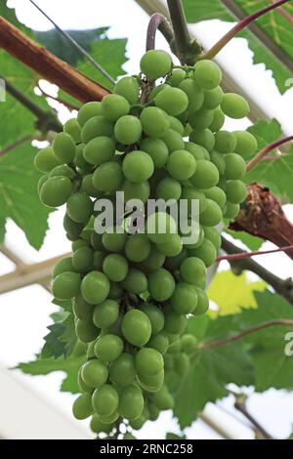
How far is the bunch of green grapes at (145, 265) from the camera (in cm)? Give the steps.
Endpoints: (203, 59), (80, 420)
Physical span ≈ 24.3 cm
Apparent span = √((203 − 80)² + (420 − 59)²) = 381 px
Focal length ≈ 1190 px
Depth = focal length × physical span / apparent span = 1190 × 24.3 / 381 = 75.9 cm
